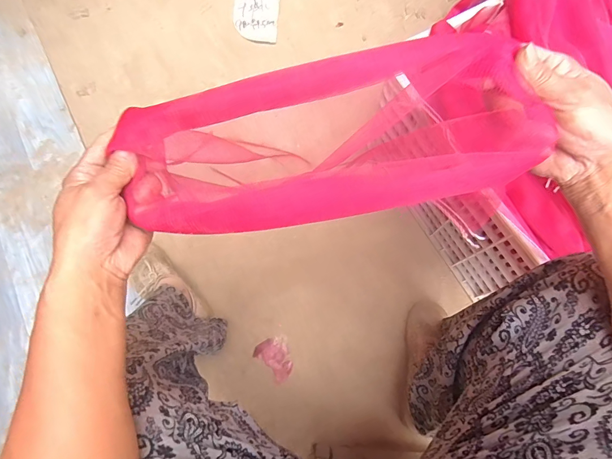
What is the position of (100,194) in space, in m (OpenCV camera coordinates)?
(-0.158, -0.027, 0.275)

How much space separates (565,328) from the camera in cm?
35.3

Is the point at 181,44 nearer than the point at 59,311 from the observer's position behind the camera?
No

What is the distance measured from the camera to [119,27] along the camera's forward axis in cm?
101.4

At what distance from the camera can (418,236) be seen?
2.629 ft

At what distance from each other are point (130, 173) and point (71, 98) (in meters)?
0.867

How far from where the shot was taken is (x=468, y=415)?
0.432 m

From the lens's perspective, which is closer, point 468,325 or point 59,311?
point 59,311

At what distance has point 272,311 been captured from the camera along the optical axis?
2.577 feet

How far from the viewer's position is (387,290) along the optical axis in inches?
29.97

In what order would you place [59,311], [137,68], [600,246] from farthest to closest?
[137,68]
[600,246]
[59,311]

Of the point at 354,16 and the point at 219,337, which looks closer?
the point at 219,337

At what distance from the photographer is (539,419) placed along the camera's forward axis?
14.07 inches

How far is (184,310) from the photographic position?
2.230ft

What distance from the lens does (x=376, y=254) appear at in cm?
76.8

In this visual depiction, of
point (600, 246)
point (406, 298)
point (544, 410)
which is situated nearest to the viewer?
point (600, 246)

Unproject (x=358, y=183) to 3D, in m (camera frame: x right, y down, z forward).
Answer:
(0.041, -0.036, 0.279)

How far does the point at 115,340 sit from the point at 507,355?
40.2 centimetres

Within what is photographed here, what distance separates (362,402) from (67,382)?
0.602m

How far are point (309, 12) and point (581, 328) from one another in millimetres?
1015

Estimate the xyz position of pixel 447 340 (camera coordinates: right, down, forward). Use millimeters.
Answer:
(212, 166, 533)

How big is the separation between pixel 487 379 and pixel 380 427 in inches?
14.37

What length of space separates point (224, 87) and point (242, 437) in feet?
1.198
